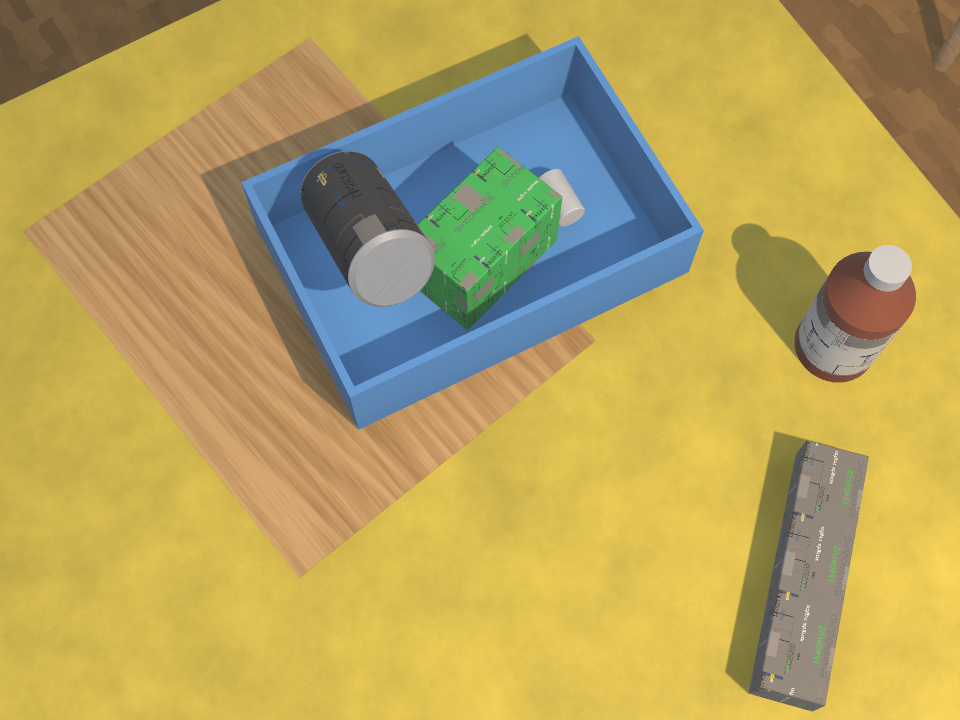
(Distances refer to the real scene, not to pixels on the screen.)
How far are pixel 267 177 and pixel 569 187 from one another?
24.6 cm

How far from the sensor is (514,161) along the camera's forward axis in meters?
1.007

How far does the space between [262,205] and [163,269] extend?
3.98 inches

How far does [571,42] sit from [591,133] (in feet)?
0.282

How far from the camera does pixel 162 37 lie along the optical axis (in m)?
1.143

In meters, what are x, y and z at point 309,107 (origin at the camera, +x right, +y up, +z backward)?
(-0.148, 0.219, -1.116)

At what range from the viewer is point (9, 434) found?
39.65 inches

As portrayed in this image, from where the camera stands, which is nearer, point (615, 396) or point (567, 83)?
point (615, 396)

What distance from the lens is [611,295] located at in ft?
3.344

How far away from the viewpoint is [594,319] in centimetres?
104.6

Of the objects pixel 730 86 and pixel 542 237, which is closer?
pixel 542 237

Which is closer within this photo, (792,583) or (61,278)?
(792,583)

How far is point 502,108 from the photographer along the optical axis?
108.6 centimetres

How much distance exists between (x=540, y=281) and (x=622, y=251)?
7.3 centimetres

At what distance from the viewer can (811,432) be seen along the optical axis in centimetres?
101.1

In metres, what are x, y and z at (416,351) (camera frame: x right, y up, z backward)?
(-0.051, 0.007, -1.030)

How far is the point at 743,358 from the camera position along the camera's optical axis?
40.70 inches
